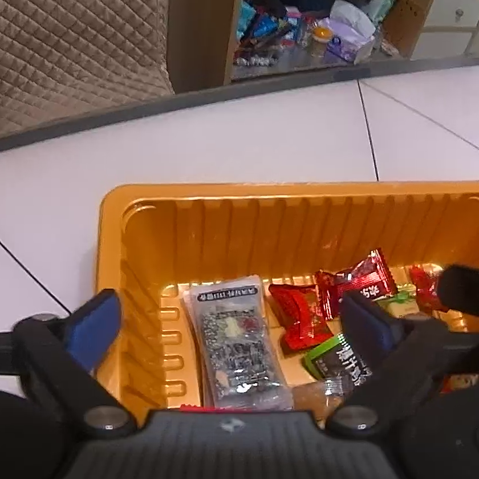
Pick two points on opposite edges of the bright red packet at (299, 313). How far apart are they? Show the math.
Real size ≈ 2.5 cm
Endpoints: (282, 318), (320, 308)
Size in the image = sqrt((320 - 282)^2 + (318 - 308)^2) = 39 px
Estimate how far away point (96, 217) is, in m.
0.300
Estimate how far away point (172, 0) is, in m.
1.133
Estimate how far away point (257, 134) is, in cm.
37.8
